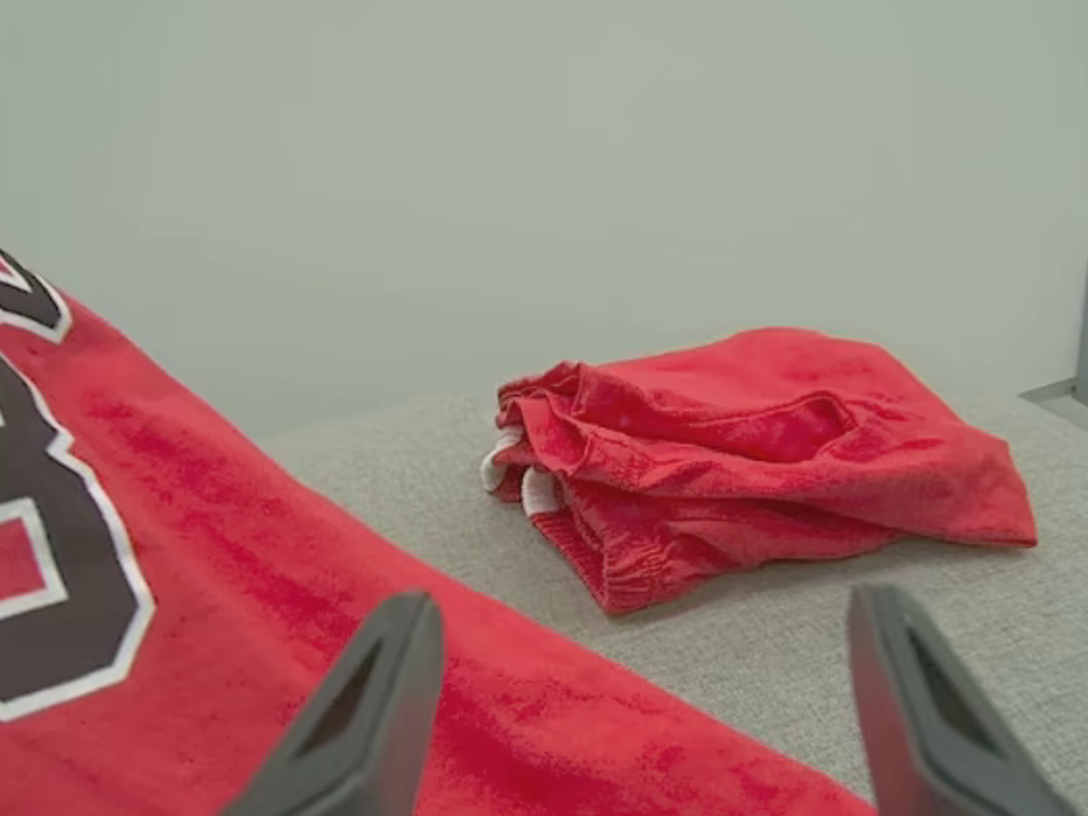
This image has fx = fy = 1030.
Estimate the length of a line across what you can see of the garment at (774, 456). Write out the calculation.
Physical span ≈ 15.6 cm
Opposite edges: (514, 500), (966, 425)
Span in pixels = √((966 - 514)² + (500 - 425)²) = 458 px
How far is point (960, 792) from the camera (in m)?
0.082
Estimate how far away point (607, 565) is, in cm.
30.8
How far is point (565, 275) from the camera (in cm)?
86.0
